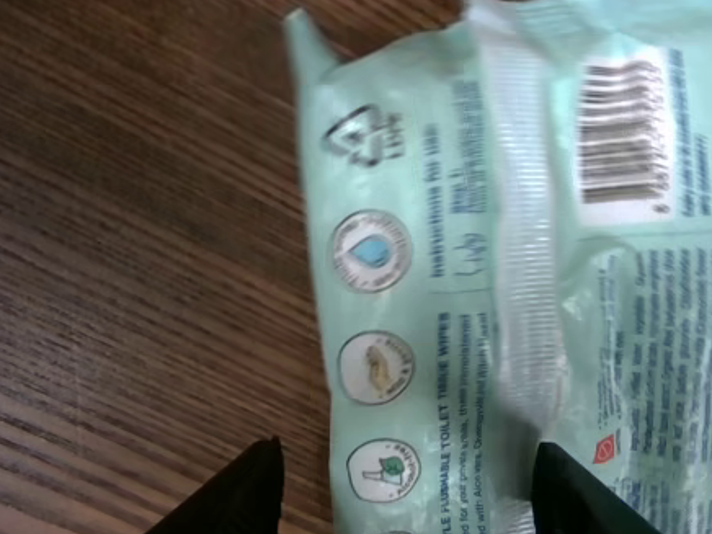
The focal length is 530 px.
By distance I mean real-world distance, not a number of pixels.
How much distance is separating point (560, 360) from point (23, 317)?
0.108 meters

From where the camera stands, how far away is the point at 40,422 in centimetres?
11.7

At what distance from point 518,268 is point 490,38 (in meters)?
0.042

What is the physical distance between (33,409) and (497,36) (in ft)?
0.392

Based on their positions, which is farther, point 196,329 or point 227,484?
point 196,329

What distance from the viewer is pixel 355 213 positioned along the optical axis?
0.094m

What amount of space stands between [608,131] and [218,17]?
0.077m

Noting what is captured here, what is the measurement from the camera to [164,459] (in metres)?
0.118

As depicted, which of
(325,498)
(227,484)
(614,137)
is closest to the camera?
(227,484)

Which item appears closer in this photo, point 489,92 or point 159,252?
point 489,92

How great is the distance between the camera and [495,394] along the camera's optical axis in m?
0.097

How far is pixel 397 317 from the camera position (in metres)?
0.096

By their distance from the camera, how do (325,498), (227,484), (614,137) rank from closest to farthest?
(227,484) < (614,137) < (325,498)

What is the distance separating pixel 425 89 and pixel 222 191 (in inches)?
1.78

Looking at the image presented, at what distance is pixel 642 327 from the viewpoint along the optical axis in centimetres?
10.0

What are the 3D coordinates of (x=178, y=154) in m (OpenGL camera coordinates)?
(-0.035, 0.022, -0.108)

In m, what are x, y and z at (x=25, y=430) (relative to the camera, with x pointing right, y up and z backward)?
(-0.069, -0.034, -0.117)

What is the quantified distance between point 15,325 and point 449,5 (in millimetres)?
108

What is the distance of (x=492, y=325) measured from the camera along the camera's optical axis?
9.5 centimetres

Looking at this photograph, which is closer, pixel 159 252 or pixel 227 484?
pixel 227 484

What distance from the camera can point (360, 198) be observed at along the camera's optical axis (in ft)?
0.308

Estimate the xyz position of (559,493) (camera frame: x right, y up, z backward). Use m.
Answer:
(0.030, -0.033, -0.074)

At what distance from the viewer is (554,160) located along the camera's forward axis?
0.313 ft
